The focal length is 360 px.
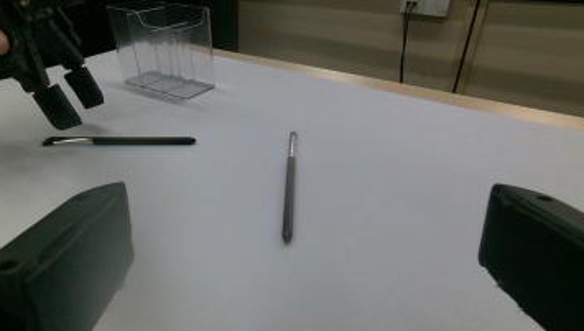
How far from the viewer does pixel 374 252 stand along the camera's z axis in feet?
0.768

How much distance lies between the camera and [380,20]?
1.494 metres

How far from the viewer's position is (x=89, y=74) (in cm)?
35.6

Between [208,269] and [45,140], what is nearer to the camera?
[208,269]

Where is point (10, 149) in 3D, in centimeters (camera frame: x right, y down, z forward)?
(-27.8, -1.6, 33.6)

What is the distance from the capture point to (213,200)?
0.277 m

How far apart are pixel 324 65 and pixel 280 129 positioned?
139.9cm

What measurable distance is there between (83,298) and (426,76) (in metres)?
1.622

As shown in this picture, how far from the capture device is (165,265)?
0.219m

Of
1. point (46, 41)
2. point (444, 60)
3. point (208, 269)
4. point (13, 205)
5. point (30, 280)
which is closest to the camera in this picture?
point (30, 280)

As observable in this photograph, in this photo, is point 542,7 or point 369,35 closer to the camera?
point 542,7

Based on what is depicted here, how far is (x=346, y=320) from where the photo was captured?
19.1cm

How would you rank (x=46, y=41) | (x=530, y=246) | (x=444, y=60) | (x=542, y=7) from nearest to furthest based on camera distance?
(x=530, y=246) → (x=46, y=41) → (x=542, y=7) → (x=444, y=60)

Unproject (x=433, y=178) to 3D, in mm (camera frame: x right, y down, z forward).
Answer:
(119, 11, 307)

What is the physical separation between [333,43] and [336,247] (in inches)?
60.31

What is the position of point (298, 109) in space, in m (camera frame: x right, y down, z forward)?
(0.007, -0.066, 0.425)

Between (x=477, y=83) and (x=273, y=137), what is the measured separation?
4.462ft

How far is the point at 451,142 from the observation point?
14.25 inches

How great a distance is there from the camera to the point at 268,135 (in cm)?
36.8

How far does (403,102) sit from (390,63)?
1.202m

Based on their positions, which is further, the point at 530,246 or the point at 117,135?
the point at 117,135

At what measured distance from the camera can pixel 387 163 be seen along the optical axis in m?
0.327

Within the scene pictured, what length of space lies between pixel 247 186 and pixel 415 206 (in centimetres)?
13.1
